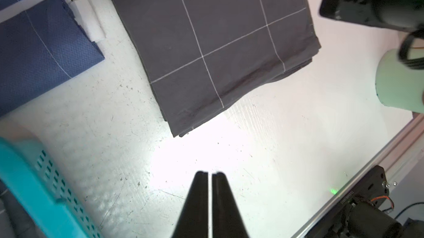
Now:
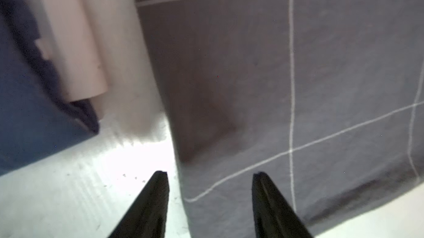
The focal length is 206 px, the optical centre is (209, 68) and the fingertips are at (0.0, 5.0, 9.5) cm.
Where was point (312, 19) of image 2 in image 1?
out of view
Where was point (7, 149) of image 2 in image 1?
[74, 61]
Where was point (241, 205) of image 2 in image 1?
[184, 87]
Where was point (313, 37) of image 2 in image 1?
out of view
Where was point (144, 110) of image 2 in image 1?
[125, 48]
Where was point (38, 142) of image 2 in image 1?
[86, 59]
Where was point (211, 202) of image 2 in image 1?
[165, 84]
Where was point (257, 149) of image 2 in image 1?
[183, 56]
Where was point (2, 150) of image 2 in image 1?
[72, 61]
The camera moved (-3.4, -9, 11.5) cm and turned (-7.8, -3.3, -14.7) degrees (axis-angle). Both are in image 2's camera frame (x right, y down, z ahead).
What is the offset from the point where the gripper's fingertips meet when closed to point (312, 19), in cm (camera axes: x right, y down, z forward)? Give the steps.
Same point in image 1: out of view, so can't triangulate
Depth ≈ 9.7 cm
Right of the camera = (x - centre x) · depth / focal length = (312 - 209) · 9.7 / 206 = 4.8 cm
Down from the camera = (y - centre y) · depth / focal length = (19 - 68) · 9.7 / 206 = -2.3 cm
Offset = (right, down, depth) - fingertips = (4.8, -2.3, 9.7) - (0.0, 5.0, 9.5) = (4.8, -7.3, 0.2) cm
Is that point where the fingertips would close? no
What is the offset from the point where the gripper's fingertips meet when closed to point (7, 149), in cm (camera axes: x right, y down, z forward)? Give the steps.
Same point in image 1: (74, 61)
Lens distortion: small
With the camera's turn undone = (74, 61) rotated by (7.8, 3.3, 14.7) degrees = (97, 1)
Parallax in y = 1 - 149 = -148 px
Pixels from centre = 1 - 68 = -67 px
Depth = (focal length · move down - pixels from centre · move ahead) / parallax = (206 · (-9) - (-67) · 11.5) / (-148) = (-1854 - (-770.5)) / (-148) = -1083.5 / (-148) = 7.3 cm
Right of the camera ≈ -7.2 cm
Down from the camera ≈ 2.7 cm
Offset = (right, down, depth) - fingertips = (-7.2, 2.7, 7.3) - (0.0, 5.0, 9.5) = (-7.2, -2.3, -2.2) cm
Is that point where the fingertips would close? no
